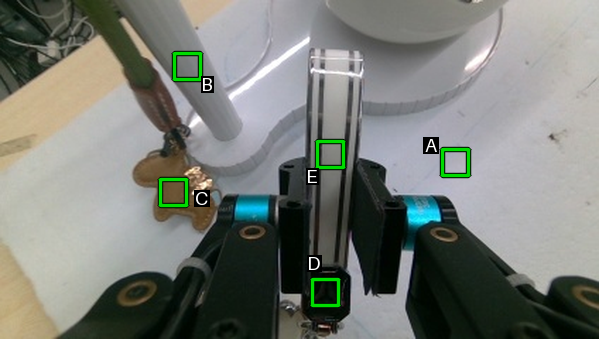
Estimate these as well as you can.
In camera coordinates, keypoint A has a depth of 8 inches.
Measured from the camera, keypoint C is 7 inches away.
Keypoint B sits 5 inches from the camera.
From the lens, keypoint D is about 4 inches away.
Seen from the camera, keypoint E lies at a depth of 4 inches.
